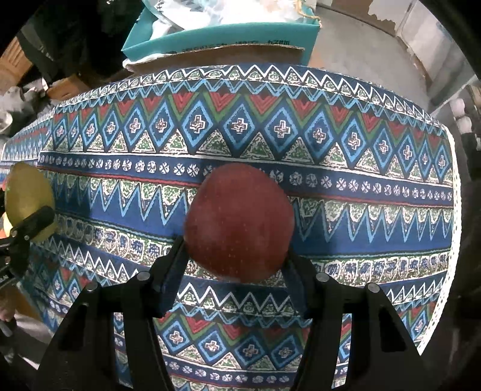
[request] What's the depth to the dark red apple?
A: 8.3 centimeters B: 1.9 centimeters C: 4.0 centimeters
[reply] A
[request] Does the dark red apple fit in 3 centimeters of space side to side?
A: No B: Yes
[reply] A
